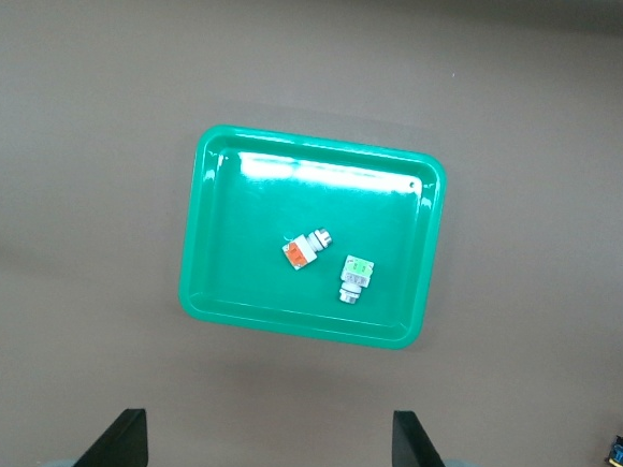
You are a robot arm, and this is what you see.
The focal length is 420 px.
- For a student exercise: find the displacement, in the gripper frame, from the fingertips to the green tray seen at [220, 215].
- 9.8 centimetres left, 9.1 centimetres up, 42.9 centimetres forward
